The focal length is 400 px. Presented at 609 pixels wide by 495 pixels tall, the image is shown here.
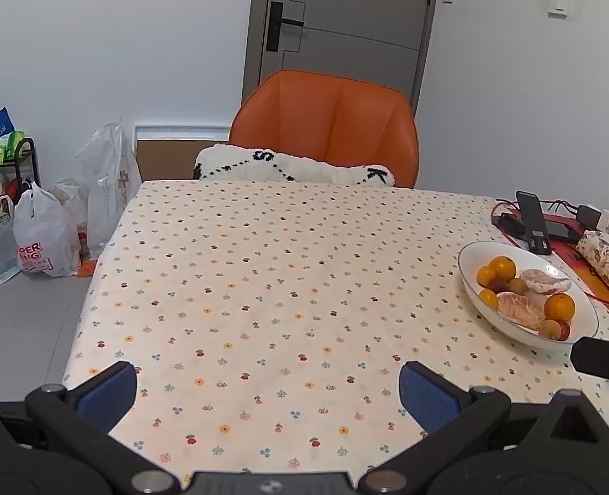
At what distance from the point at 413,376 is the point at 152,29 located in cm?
180.6

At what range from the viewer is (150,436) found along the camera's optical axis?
0.244m

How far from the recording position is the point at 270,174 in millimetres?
915

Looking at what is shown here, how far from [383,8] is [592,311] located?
5.695ft

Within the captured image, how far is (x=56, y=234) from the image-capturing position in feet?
4.393

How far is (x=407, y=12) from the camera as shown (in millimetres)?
1679

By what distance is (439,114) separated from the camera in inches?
69.17

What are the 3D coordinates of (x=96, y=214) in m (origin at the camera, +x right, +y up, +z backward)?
(-0.874, 0.149, -1.528)

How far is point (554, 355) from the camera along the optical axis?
387mm

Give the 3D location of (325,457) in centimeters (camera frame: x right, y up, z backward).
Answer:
(1.7, -14.8, -25.6)

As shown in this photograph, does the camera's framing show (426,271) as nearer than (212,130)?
Yes

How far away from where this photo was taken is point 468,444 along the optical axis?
2.71 inches

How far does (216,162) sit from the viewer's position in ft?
3.032

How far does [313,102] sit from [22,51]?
4.642 feet

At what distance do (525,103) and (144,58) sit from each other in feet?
5.098

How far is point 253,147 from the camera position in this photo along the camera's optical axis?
978 millimetres

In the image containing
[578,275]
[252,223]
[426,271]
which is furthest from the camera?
[578,275]

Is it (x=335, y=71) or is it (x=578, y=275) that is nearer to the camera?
(x=578, y=275)

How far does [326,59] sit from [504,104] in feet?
2.742

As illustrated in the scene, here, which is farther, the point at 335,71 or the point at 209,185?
the point at 335,71

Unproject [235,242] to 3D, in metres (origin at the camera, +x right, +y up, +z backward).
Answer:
(-0.085, 0.006, -0.490)

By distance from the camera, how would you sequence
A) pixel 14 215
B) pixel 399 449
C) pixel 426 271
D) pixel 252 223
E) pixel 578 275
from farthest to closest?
pixel 14 215 → pixel 578 275 → pixel 252 223 → pixel 426 271 → pixel 399 449

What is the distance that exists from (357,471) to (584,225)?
873mm
